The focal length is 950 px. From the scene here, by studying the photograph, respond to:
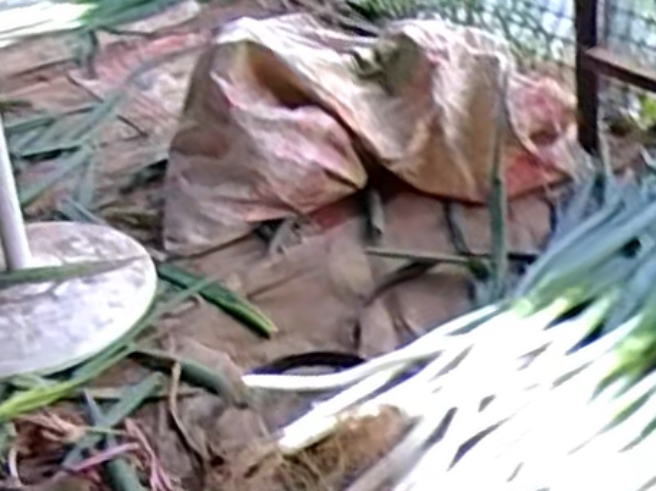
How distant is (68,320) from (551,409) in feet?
1.85

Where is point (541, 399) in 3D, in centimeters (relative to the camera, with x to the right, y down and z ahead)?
(23.9, 17.3, 108.7)

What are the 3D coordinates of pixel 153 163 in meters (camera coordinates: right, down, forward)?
(-0.260, -0.122, 1.399)

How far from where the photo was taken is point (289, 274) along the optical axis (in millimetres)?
1292

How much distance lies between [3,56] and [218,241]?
448 mm

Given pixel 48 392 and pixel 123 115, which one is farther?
pixel 123 115

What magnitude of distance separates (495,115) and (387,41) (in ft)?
0.64

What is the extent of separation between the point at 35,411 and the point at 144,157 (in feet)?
1.62

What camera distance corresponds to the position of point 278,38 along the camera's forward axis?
50.49 inches

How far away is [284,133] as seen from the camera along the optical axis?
125.2 cm

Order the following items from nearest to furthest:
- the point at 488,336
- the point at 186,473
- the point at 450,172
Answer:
1. the point at 186,473
2. the point at 488,336
3. the point at 450,172

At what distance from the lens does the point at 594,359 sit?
1117 millimetres

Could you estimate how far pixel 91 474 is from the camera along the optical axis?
988 millimetres

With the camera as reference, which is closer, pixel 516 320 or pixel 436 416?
pixel 436 416

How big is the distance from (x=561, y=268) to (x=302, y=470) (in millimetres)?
432

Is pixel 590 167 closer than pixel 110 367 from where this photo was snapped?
No

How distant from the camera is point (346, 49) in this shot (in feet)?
4.59

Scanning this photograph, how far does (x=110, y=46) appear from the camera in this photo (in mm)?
1506

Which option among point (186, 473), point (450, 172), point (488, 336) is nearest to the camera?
point (186, 473)

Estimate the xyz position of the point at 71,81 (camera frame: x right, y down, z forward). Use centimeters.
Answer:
(-40.2, -25.7, 145.8)

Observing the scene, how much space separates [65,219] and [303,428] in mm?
460

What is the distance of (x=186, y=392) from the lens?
3.658 ft

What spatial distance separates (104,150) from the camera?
4.564 feet
